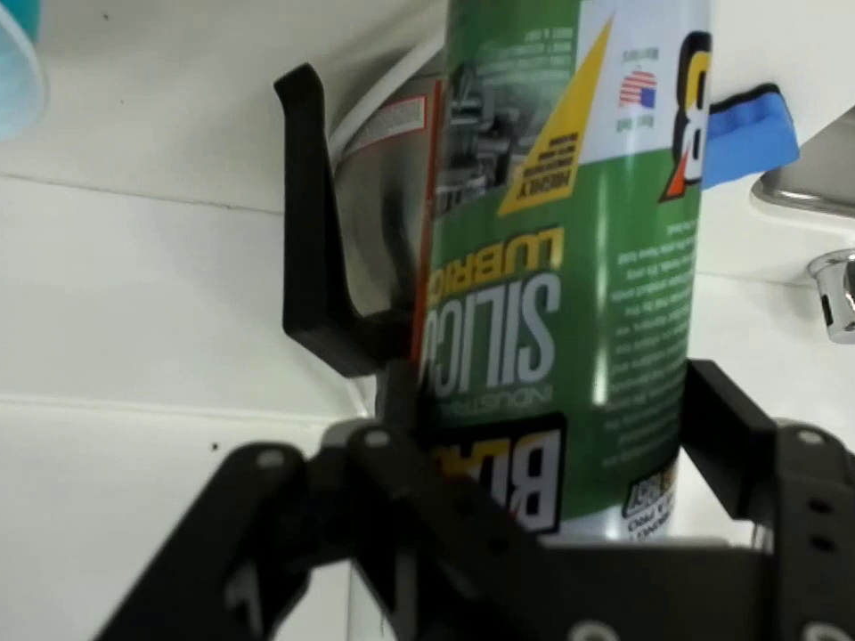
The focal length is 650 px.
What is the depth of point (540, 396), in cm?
12.9
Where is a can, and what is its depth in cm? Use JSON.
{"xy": [553, 317], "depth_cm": 12.8}
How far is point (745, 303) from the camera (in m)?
0.58
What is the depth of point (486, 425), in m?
0.13
